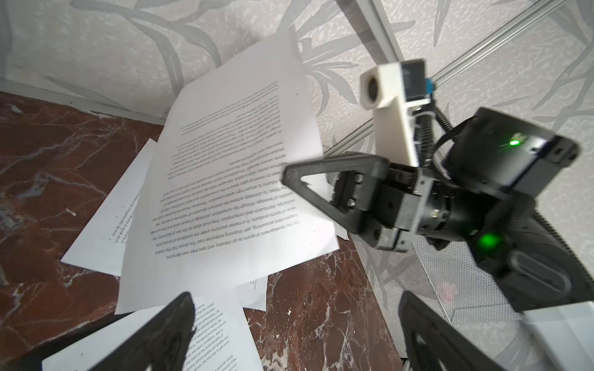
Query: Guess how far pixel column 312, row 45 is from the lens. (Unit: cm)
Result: Roughly 41.9cm.
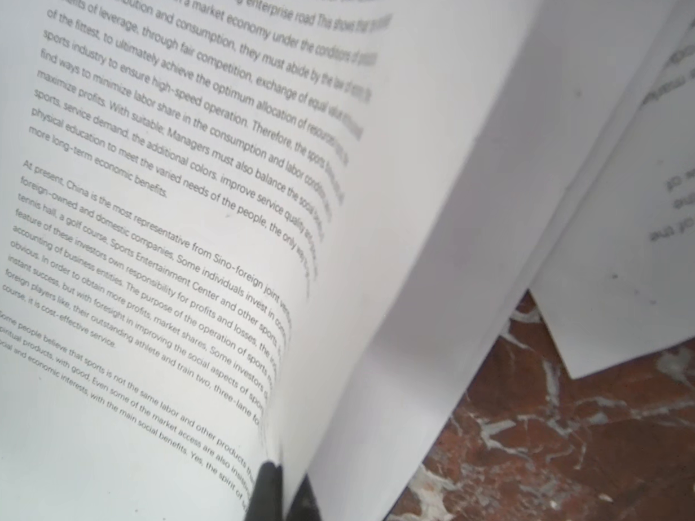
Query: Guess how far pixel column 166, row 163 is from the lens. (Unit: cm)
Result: Roughly 12.4cm.
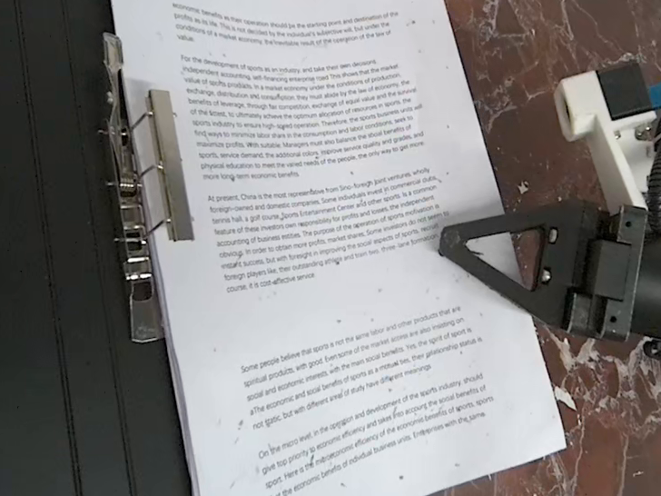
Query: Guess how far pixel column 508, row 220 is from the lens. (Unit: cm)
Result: Roughly 33.7cm.
